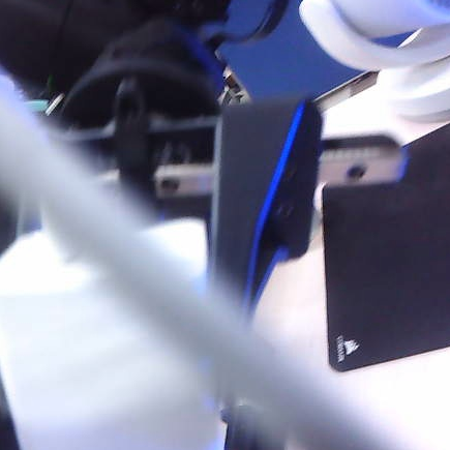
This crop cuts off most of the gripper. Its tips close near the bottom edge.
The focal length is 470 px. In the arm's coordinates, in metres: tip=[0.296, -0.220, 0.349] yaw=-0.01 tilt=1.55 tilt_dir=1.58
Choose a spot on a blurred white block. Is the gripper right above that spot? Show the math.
Blurred white block: pixel (103, 354)
Spot straight below the gripper: (127, 429)
Gap right in the image ~ 0.010 m, after correcting for the viewing angle (in raw pixels, the point is left of the landing spot)
Gap up in the image ~ 0.003 m
Image right, in the arm's axes = (cos(yaw), sin(yaw)) = (cos(-0.01), sin(-0.01)) = (1.000, -0.010)
Image up, in the arm's axes = (-sin(yaw), cos(yaw)) = (0.010, 1.000)
Move = gap right * image right + gap up * image up = 0.010 * (1.000, -0.010) + 0.003 * (0.010, 1.000) = (0.010, 0.003) m
Target = tip + move = (0.296, -0.220) + (0.010, 0.003) = (0.306, -0.217) m
Length of the move = sqrt(0.010**2 + 0.003**2) = 0.010 m
Lined up (within 0.02 m)? 0.010 < 0.02, so yes
